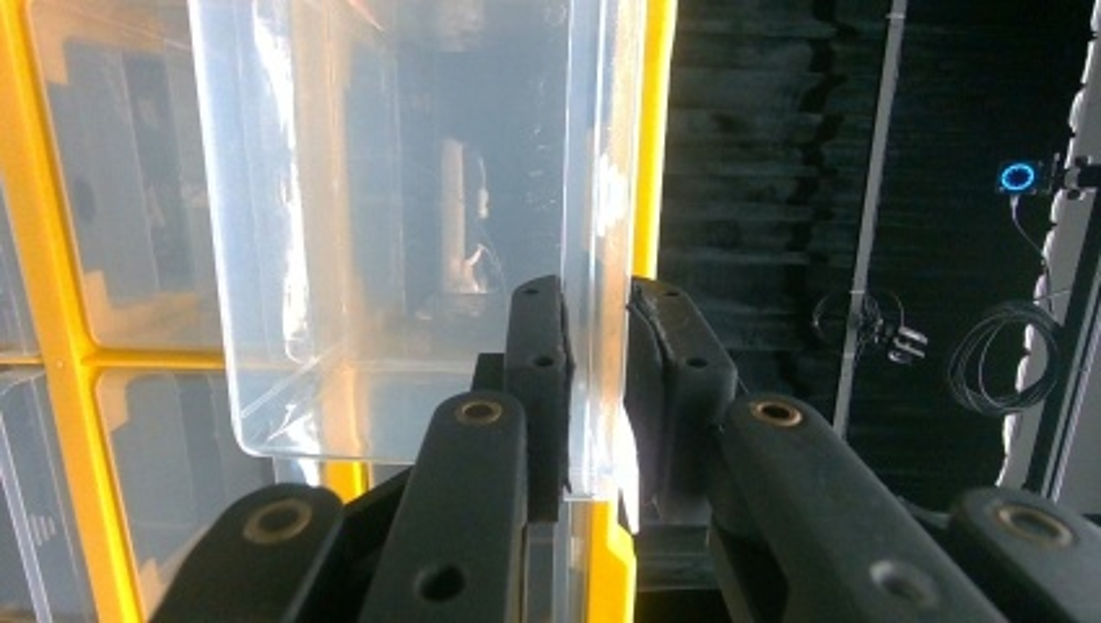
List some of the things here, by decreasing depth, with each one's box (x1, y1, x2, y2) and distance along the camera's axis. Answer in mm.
- coiled black cable: [810, 291, 906, 361], 1886 mm
- coiled black cable: [945, 301, 1062, 418], 1180 mm
- yellow storage rack: [0, 0, 675, 620], 191 mm

